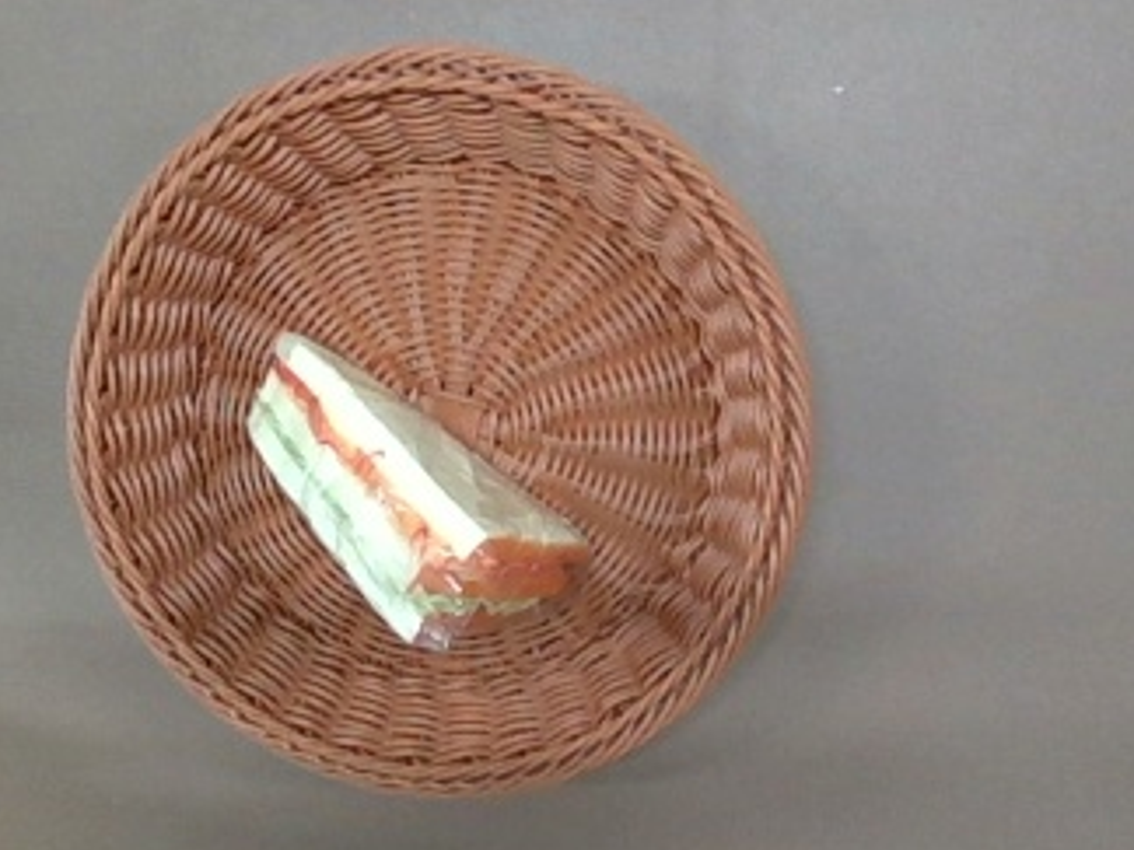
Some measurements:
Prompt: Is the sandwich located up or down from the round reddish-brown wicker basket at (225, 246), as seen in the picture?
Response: down

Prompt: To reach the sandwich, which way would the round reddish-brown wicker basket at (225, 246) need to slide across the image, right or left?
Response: right

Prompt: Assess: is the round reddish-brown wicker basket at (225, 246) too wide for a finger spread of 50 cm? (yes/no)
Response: no

